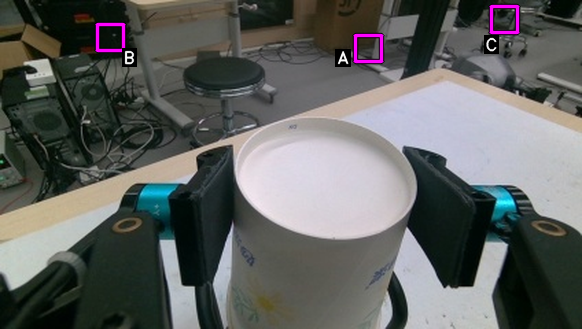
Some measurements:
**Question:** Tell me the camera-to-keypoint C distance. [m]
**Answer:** About 3.42 metres

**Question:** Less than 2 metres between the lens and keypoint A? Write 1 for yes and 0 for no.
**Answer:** 0

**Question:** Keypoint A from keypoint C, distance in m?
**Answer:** About 2.15 metres

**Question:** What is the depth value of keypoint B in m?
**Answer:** About 2.19 metres

